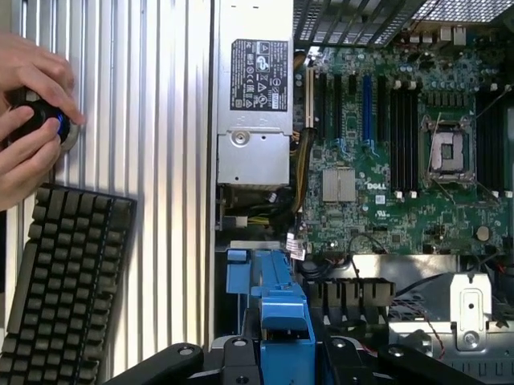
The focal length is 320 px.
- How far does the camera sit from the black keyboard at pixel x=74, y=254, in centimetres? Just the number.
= 39.1
